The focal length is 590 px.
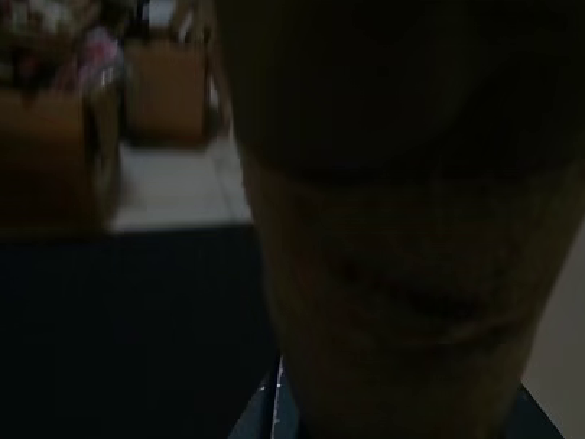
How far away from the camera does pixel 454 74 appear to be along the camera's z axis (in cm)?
4.9

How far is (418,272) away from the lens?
57 millimetres

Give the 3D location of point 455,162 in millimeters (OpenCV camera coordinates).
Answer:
(14, -5, 51)

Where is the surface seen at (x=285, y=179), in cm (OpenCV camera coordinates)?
(-0.1, -0.4, 5.7)

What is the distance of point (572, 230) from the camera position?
0.060 m

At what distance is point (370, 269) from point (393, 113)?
16 millimetres

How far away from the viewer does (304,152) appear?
2.12 inches

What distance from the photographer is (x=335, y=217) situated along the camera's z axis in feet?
0.184

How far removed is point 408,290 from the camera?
2.30 inches

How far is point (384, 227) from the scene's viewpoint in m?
0.055

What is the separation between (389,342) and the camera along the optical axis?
63 mm

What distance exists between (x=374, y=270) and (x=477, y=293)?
0.011 m

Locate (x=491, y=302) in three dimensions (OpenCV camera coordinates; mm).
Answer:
(21, 9, 60)

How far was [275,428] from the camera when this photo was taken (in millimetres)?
73

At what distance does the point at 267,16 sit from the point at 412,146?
17mm
